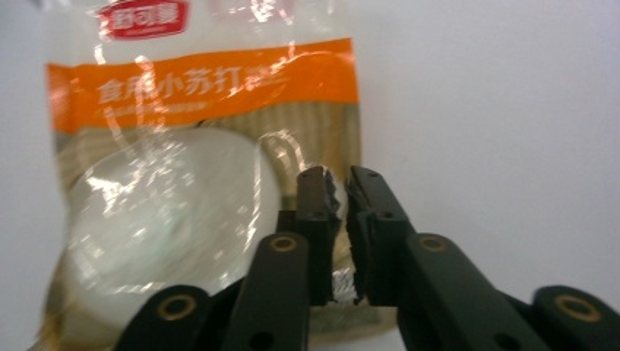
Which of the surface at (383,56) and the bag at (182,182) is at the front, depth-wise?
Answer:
The nearer one is the bag at (182,182).
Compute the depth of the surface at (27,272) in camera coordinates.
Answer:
Depth: 15.3 cm.
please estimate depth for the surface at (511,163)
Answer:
It's about 17.3 cm away.
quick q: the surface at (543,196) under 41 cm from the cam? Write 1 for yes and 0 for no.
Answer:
1
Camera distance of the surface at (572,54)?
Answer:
I'd estimate 20.6 cm.
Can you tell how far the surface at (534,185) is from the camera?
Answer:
It's 16.7 cm away.
